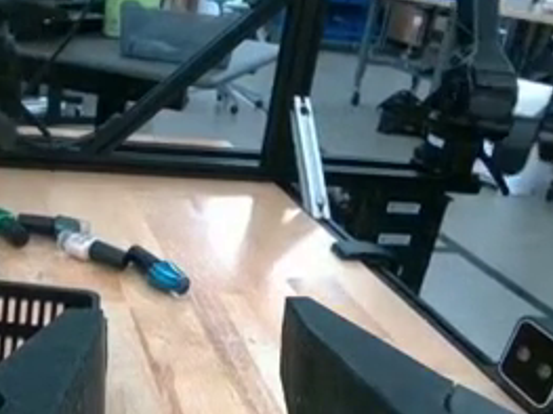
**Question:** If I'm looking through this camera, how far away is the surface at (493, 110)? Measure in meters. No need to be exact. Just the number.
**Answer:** 0.90

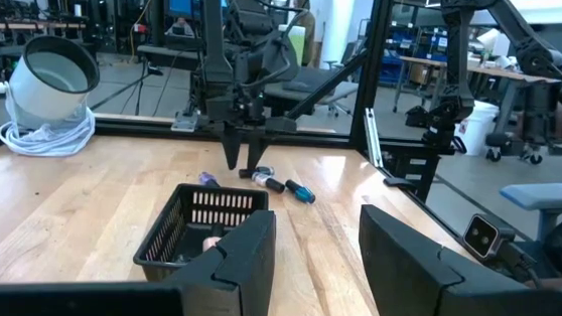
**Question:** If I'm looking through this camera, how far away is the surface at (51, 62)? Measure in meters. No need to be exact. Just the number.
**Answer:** 0.57

